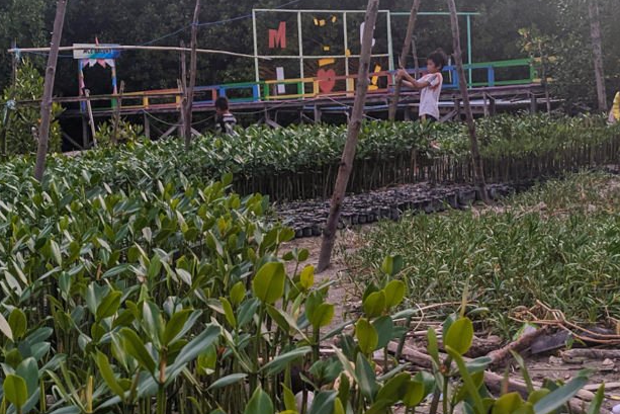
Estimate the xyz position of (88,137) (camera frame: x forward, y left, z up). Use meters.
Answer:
(29.16, 6.64, 2.09)

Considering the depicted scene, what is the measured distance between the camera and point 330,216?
6.32 metres

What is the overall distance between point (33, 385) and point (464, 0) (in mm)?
33222

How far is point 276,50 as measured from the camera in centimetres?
3019

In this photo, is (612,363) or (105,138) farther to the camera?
(105,138)

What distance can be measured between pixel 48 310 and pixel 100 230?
18.9 inches

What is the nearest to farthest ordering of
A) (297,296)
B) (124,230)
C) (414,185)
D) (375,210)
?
(297,296) → (124,230) → (375,210) → (414,185)

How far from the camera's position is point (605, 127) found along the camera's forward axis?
1175 centimetres

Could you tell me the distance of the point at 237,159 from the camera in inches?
380

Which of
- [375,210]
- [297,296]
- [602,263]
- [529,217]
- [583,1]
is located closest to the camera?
[297,296]

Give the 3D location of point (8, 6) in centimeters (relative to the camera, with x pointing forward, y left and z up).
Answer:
(3033, 940, 624)

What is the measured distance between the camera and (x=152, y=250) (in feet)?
13.0

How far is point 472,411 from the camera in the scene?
151cm

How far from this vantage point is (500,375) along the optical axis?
371 cm

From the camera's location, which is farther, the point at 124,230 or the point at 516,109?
the point at 516,109

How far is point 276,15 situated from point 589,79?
1382 centimetres

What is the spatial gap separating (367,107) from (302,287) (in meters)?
23.0

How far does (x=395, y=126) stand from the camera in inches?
461

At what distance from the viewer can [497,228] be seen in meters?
6.08

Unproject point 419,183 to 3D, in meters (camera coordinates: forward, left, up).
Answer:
(11.04, -1.22, 0.26)

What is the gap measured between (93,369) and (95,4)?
31841 mm

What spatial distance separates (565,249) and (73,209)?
257 centimetres

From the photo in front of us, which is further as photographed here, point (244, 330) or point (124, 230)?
point (124, 230)
